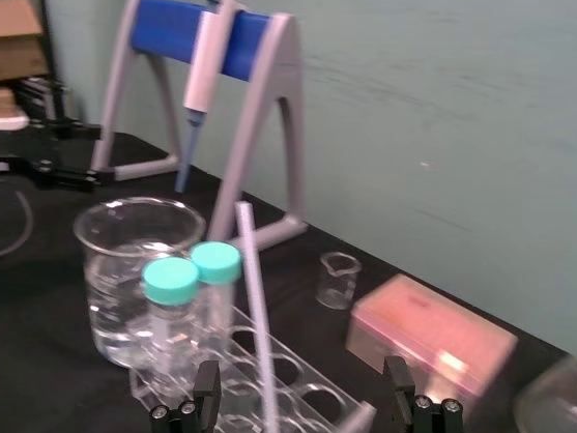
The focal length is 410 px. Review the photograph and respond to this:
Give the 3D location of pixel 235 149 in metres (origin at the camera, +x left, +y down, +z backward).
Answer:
(0.057, -0.072, -0.442)

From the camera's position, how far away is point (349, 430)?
0.225m

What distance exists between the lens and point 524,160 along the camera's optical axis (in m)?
0.635

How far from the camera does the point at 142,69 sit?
126.8cm

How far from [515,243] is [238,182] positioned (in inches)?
19.37

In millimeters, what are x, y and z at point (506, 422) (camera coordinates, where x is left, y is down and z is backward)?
(-181, 171, -336)

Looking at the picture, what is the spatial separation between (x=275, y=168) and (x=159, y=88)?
0.387 meters

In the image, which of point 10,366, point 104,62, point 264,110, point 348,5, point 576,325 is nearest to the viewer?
point 10,366

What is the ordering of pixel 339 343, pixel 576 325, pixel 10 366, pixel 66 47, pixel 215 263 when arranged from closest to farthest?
pixel 215 263 → pixel 10 366 → pixel 339 343 → pixel 576 325 → pixel 66 47

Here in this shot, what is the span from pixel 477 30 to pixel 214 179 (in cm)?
47.2

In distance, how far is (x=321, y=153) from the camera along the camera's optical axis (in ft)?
2.894

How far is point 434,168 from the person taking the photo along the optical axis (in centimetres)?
73.1

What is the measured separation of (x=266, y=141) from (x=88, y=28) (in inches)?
34.84

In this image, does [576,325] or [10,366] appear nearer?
[10,366]

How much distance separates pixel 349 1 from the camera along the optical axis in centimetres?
74.9

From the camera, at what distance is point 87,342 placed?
13.64 inches

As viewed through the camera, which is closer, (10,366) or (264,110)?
(10,366)

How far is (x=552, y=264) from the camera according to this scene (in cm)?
64.9

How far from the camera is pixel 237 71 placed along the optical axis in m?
0.453

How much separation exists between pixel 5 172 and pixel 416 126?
0.619 meters

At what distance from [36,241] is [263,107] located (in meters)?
0.311

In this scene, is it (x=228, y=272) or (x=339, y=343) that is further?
(x=339, y=343)

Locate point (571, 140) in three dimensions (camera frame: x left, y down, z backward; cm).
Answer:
(-40.3, -10.8, -59.1)
